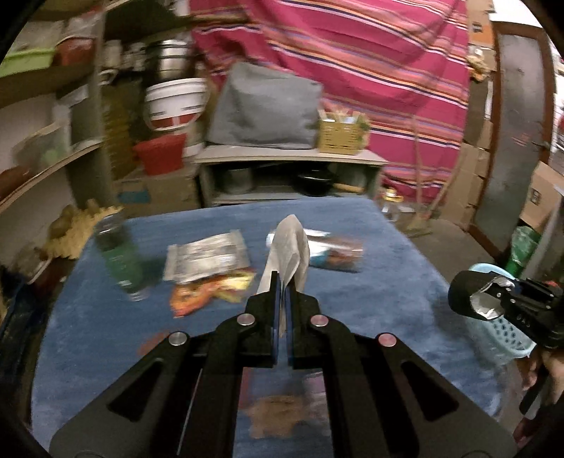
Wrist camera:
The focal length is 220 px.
If you measured from the camera, would point (381,121) or point (308,193) be closer? point (308,193)
Please report the distance between the lens and point (308,235). Measure in cm. 34
Is point (408,199) less than 310 cm away from where the picture was taken? Write 1 for yes and 0 for no. 1
Depth reading at point (435,152), in cm? 123
How far does point (403,193) lie from the point of view of this shot, in cm? 136
Taking 300 cm as the threshold, is point (462,198) beyond it from the camera? Write 1 for yes and 0 for no. 0
how far is point (308,235) from point (308,193) in real life
Measure in cm. 59
